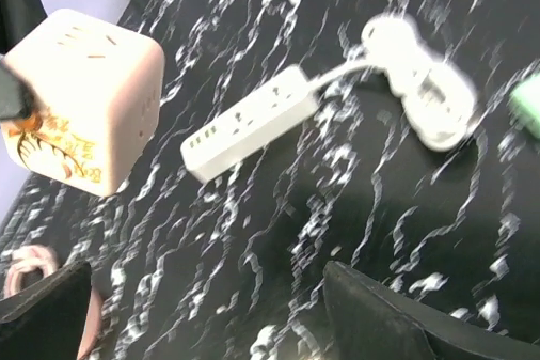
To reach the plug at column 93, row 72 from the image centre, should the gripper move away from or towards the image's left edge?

Towards

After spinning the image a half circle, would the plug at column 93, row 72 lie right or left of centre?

Right

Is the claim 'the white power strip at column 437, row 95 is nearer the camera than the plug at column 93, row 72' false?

Yes

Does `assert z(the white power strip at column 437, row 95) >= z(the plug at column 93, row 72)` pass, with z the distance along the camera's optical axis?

Yes

